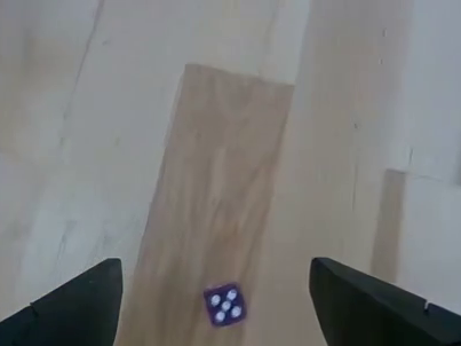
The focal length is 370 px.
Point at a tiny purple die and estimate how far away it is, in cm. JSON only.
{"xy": [222, 306], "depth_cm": 14.1}
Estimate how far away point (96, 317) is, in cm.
8.2
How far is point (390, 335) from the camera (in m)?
0.072
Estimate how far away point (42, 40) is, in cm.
15.7
